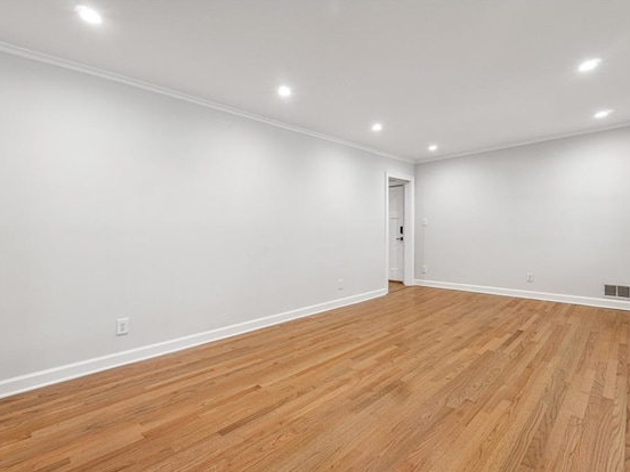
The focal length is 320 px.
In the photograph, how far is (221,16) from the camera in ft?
6.86

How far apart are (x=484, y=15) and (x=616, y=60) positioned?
1489 millimetres

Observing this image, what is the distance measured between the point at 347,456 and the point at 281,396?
29.0 inches

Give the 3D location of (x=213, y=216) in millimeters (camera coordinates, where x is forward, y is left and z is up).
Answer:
(3422, 1053, 210)

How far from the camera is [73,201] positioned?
2.66 meters

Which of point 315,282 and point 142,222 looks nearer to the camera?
point 142,222

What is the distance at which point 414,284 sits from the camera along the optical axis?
6310 mm

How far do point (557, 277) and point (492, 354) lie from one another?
282 cm

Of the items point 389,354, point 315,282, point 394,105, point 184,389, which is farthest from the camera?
point 315,282

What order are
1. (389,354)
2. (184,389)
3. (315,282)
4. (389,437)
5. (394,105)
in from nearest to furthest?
1. (389,437)
2. (184,389)
3. (389,354)
4. (394,105)
5. (315,282)

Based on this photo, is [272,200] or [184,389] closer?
[184,389]

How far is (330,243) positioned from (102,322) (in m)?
2.79

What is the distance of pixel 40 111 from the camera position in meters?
2.54

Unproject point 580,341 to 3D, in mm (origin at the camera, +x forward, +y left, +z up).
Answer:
(3009, -2655, -1055)

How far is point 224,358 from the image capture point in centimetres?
291

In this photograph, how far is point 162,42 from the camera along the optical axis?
93.8 inches

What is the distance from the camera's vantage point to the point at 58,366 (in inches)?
102

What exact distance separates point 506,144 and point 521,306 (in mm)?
2589

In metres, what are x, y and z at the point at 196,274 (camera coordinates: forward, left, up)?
(3.28, 1.18, -0.39)

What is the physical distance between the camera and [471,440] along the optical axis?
5.40 feet

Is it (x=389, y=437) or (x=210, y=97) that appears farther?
(x=210, y=97)

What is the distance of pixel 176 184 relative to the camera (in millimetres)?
3171

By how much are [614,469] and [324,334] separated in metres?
2.46
